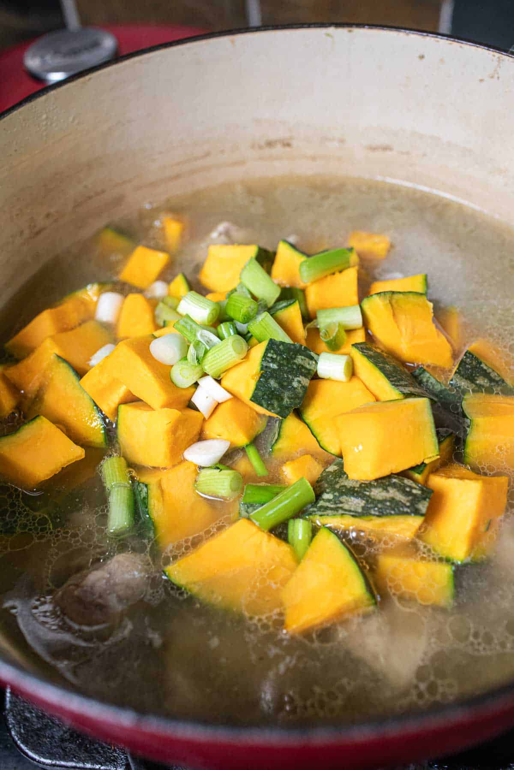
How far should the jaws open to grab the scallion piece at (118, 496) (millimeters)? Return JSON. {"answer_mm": 11}
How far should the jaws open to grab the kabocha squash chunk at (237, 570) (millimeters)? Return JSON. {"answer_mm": 35}
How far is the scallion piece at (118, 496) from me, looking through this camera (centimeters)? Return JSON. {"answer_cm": 39.6}
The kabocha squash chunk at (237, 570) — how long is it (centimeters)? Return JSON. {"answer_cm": 5.1}
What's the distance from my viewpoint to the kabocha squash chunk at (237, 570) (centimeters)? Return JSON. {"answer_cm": 36.4}
